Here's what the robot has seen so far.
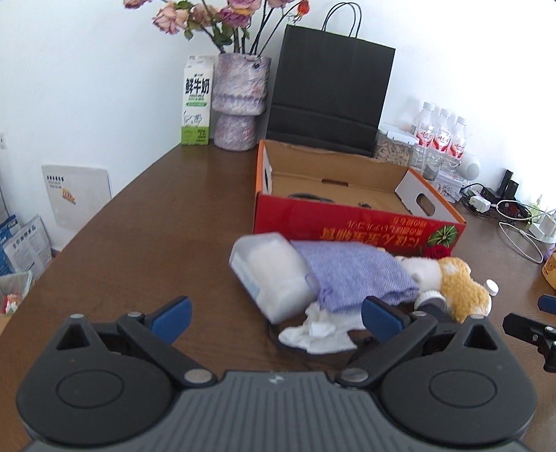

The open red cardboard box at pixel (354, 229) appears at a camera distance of 13.6 in.
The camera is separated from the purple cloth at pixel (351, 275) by 9.3 in.
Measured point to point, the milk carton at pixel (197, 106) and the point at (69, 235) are 38.9 in apart.
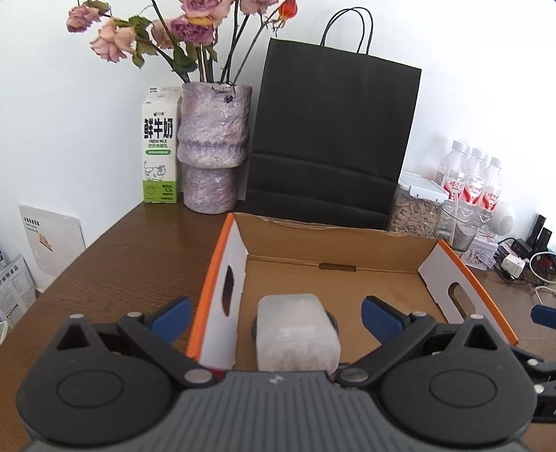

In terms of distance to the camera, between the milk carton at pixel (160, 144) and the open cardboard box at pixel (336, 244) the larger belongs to the milk carton.
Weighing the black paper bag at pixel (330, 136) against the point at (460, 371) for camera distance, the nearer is the point at (460, 371).
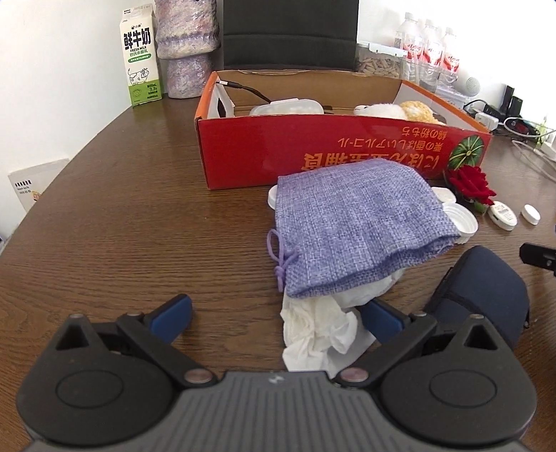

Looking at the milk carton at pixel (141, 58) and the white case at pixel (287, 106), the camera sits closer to the white case.
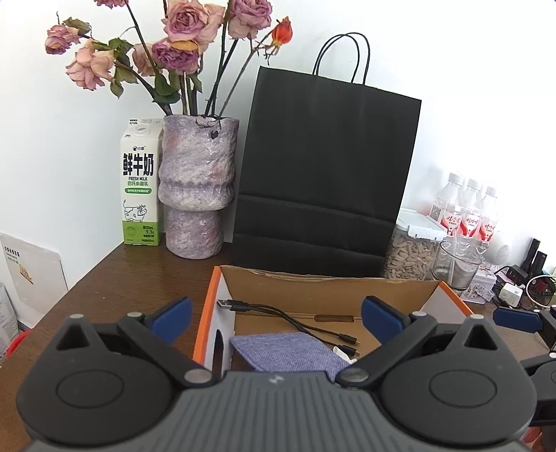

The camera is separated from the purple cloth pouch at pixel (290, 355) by 9.2 in.
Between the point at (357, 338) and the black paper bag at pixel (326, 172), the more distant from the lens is the black paper bag at pixel (326, 172).
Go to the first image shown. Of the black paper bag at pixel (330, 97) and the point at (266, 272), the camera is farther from the black paper bag at pixel (330, 97).
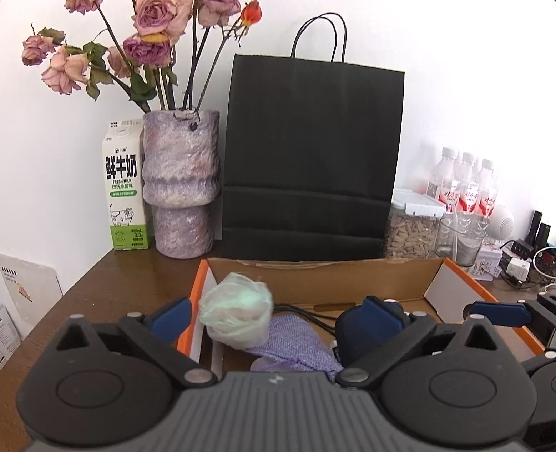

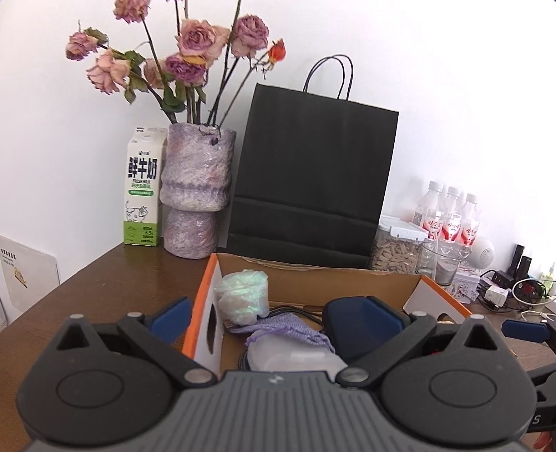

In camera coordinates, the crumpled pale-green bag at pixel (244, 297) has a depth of 10.7 in.
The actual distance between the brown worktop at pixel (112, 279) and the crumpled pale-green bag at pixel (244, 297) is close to 9.3 in.
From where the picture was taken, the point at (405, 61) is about 18.7 in away.
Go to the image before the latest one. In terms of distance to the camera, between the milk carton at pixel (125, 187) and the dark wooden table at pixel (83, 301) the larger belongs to the milk carton.
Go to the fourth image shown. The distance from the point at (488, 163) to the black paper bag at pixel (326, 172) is 16.9 in.
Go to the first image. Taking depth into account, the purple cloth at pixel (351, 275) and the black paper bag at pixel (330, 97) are 18.5 in apart.
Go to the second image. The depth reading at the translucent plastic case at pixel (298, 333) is 7.8 in.
